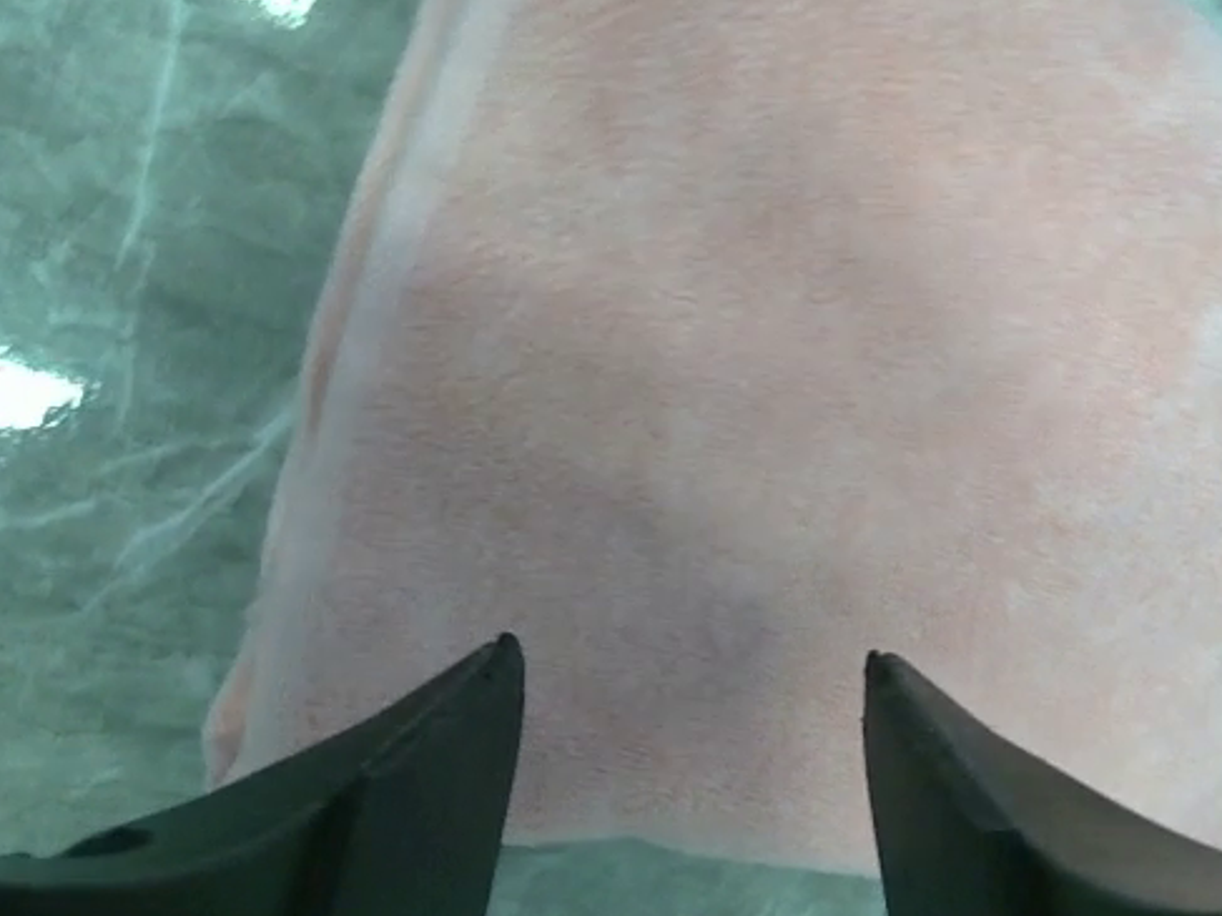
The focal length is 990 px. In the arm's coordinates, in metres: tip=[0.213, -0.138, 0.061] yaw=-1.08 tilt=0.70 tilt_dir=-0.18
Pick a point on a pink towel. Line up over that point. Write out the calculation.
Pink towel: pixel (809, 307)
Where the gripper would land: (575, 560)
Gap right in the image: about 0.050 m
Gap up in the image: about 0.047 m
Image right, in the arm's axes = (cos(yaw), sin(yaw)) = (cos(-1.08), sin(-1.08)) = (0.471, -0.882)
Image up, in the arm's axes = (-sin(yaw), cos(yaw)) = (0.882, 0.471)
Move = gap right * image right + gap up * image up = 0.050 * (0.471, -0.882) + 0.047 * (0.882, 0.471) = (0.065, -0.022) m
Target = tip + move = (0.213, -0.138) + (0.065, -0.022) = (0.278, -0.160) m
Length of the move = sqrt(0.065^2 + (-0.022)^2) = 0.069 m
Lined up already (within 0.02 m)? 0.069 >= 0.02, so no
